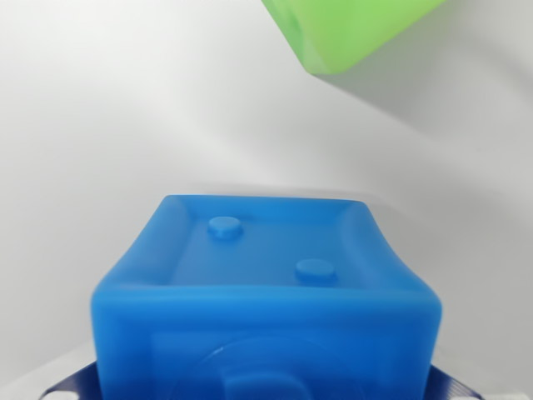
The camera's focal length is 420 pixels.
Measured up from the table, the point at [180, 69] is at 0 in.
